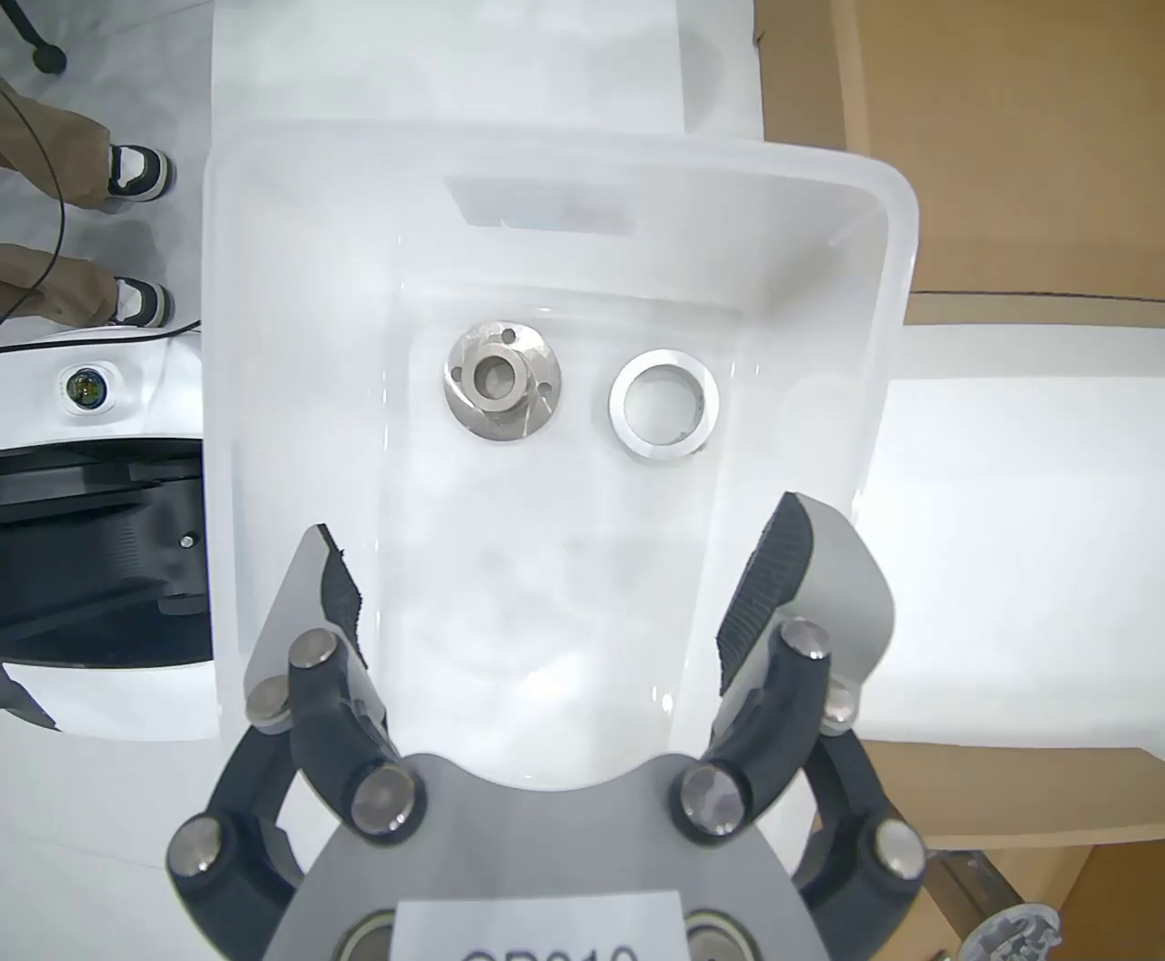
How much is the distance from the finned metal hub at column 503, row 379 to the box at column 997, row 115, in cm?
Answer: 28.1 centimeters
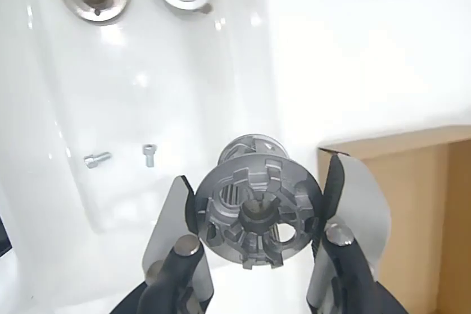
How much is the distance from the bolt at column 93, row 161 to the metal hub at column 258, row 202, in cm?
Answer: 22.3 centimeters
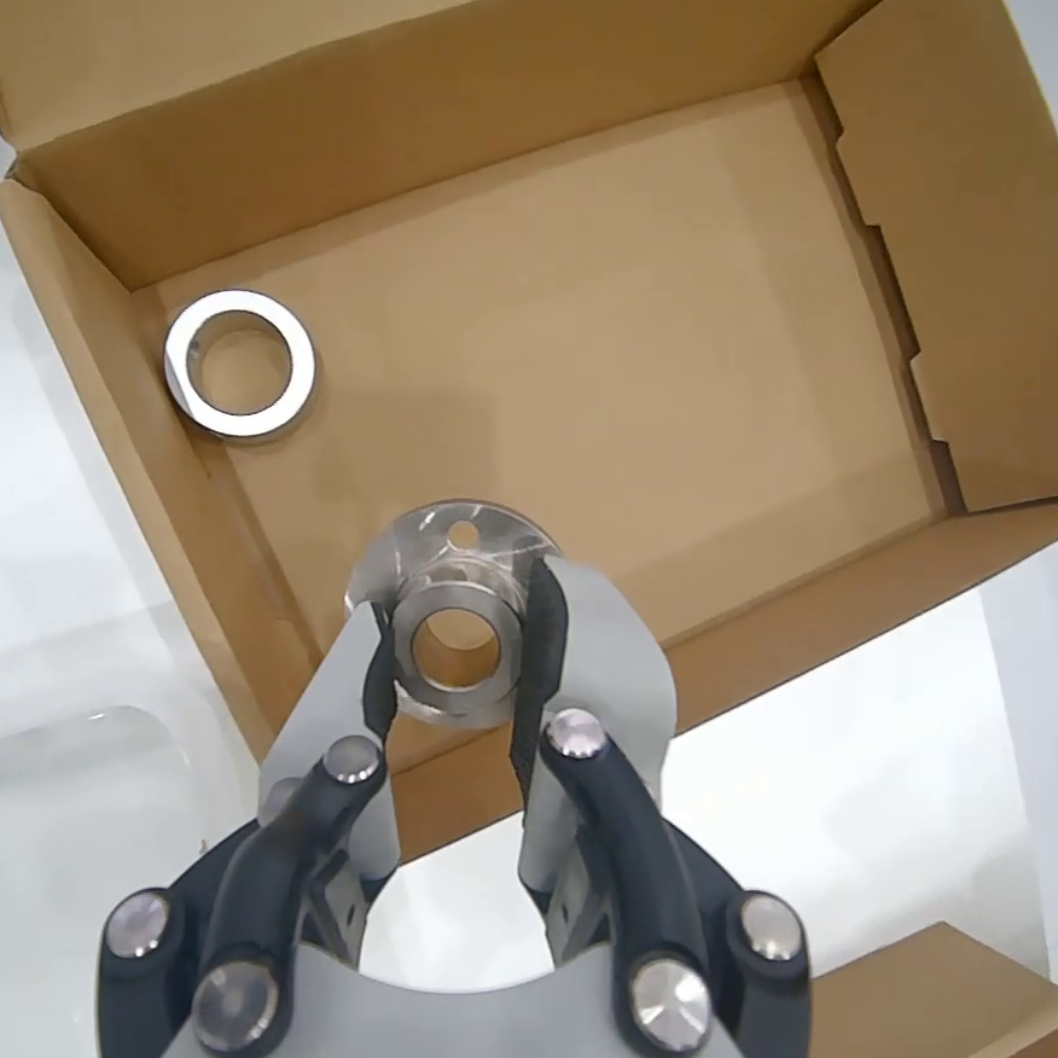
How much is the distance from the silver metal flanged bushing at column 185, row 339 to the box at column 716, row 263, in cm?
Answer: 21.4 centimeters
